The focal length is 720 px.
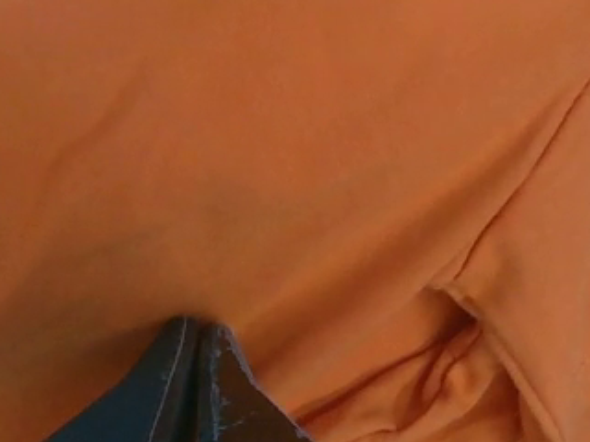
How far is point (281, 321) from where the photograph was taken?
0.151 meters

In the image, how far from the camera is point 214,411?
94 millimetres

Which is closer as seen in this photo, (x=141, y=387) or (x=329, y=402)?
(x=141, y=387)

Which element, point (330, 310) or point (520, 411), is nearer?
point (330, 310)

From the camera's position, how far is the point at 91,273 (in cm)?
13.1

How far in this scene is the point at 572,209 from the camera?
0.563 ft

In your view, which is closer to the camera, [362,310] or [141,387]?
[141,387]

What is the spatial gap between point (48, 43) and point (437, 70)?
7.7 cm

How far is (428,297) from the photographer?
0.167 m

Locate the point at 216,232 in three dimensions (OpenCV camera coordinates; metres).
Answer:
(-0.015, 0.002, 0.138)

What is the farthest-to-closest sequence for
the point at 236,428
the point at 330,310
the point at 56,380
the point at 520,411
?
the point at 520,411, the point at 330,310, the point at 56,380, the point at 236,428

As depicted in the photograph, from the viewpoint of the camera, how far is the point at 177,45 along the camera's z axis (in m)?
0.126

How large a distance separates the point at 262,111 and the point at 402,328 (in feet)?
0.209

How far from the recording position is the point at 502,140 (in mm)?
160

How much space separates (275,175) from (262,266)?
0.018 m

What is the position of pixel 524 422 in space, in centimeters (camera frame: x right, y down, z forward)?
(5.6, 4.9, 18.1)

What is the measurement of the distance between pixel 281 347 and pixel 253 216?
3.1 centimetres

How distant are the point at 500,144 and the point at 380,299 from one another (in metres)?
0.043

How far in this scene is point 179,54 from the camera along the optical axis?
0.126 metres

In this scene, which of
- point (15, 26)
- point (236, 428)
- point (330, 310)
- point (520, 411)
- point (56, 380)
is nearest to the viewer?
point (236, 428)

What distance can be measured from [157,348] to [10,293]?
29 millimetres

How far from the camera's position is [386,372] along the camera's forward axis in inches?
6.71

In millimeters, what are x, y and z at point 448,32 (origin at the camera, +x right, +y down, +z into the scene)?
(31, -38, 148)
